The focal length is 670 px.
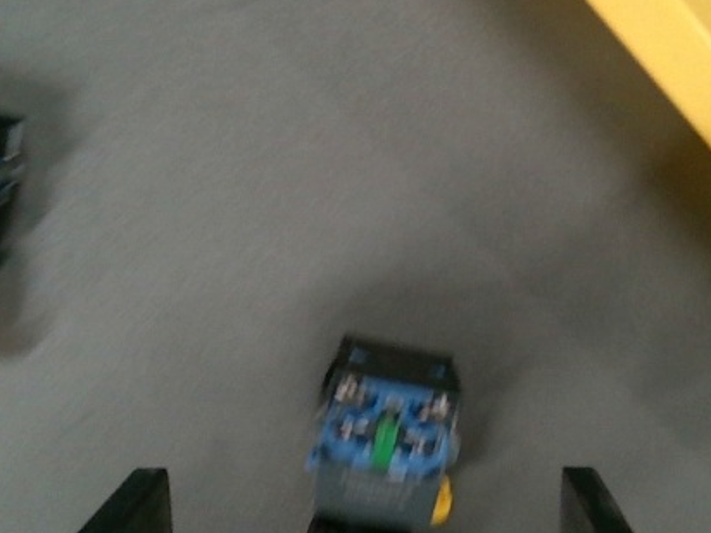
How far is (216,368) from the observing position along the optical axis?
0.635 feet

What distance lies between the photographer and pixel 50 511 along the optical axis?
0.206 meters

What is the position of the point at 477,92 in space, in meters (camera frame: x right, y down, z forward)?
(0.032, -0.045, 0.171)

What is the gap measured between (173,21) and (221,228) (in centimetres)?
5.4

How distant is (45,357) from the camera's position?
194mm

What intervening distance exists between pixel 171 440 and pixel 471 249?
0.104 metres

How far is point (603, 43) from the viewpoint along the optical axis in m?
0.166

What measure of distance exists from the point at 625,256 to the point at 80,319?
153 mm

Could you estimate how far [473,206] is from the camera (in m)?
0.179

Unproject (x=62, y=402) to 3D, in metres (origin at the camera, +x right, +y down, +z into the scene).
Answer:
(-0.084, 0.039, 0.198)

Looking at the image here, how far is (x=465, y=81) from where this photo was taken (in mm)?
170

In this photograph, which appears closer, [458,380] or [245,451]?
[458,380]

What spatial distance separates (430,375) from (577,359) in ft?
0.148

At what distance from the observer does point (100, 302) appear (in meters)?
0.190

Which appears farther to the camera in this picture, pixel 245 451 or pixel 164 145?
pixel 245 451

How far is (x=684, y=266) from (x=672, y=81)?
63mm

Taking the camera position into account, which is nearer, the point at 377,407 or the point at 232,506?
the point at 377,407

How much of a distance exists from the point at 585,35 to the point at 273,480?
153 millimetres

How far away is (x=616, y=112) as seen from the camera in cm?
17.1

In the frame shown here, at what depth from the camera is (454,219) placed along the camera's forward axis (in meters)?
0.180

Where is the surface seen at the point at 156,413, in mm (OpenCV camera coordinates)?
(-57, 42, 197)
